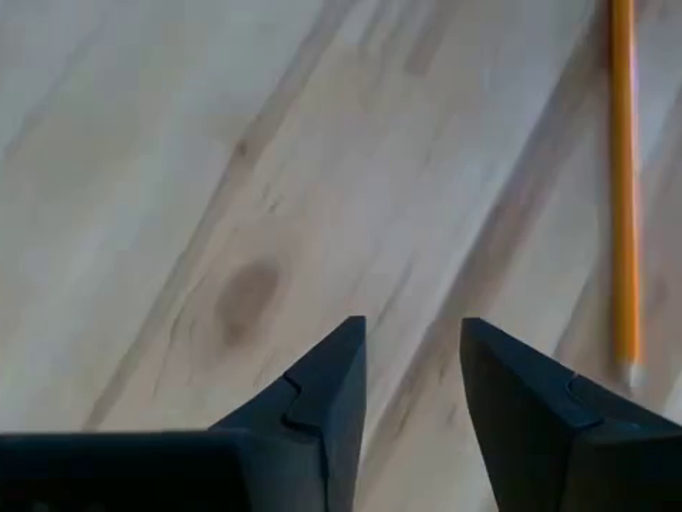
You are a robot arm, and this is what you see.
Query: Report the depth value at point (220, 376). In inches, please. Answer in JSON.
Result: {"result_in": 6.8}
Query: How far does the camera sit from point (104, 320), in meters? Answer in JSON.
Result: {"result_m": 0.179}
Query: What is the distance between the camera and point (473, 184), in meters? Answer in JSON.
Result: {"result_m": 0.174}
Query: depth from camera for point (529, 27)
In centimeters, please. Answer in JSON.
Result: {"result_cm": 18.1}
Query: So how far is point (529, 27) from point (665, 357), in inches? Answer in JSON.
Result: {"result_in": 5.4}
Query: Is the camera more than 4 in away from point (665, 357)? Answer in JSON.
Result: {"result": true}
